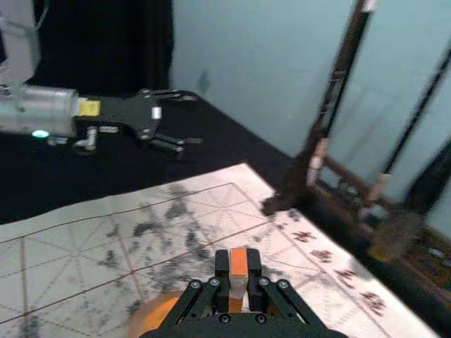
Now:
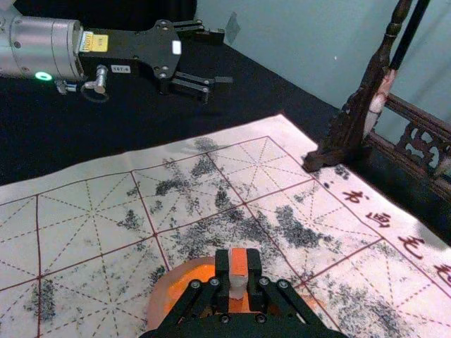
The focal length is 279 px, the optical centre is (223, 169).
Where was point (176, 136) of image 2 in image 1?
[151, 182]
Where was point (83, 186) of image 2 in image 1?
[66, 229]
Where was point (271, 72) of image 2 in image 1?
[237, 124]
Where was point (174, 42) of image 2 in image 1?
[154, 108]
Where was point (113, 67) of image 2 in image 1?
[101, 127]
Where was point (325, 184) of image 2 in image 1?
[279, 225]
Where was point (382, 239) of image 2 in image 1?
[322, 272]
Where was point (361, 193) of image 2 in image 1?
[308, 233]
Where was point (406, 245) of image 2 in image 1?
[342, 277]
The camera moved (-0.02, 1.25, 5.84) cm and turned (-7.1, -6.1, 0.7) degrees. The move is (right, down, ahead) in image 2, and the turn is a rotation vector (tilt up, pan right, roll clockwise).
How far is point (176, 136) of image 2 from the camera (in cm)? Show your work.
Match in image 1: (151, 182)
Lens distortion: small
Corrected for the turn = (151, 182) rotated by (7.1, 6.1, -0.7) degrees = (182, 148)
Shift in y = 148 - 136 = 12 px
Pixels from centre = 148 - 169 = -21 px
Depth = (focal length * move down - pixels from centre * move ahead) / shift = (279 * 1.25 - (-21) * 5.84) / 12 = (348.75 - (-122.64)) / 12 = 471.39 / 12 = 39.3 cm
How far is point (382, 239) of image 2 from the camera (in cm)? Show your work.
Match in image 1: (322, 272)
Lens distortion: small
Corrected for the turn = (322, 272) rotated by (7.1, 6.1, -0.7) degrees = (353, 236)
Shift in x = 353 - 382 = -29 px
Pixels from centre = 353 - 223 = 130 px
Depth = (focal length * move right - pixels from centre * move ahead) / shift = (279 * (-0.02) - 130 * 5.84) / (-29) = (-5.58 - 759.2) / (-29) = -764.78 / (-29) = 26.4 cm
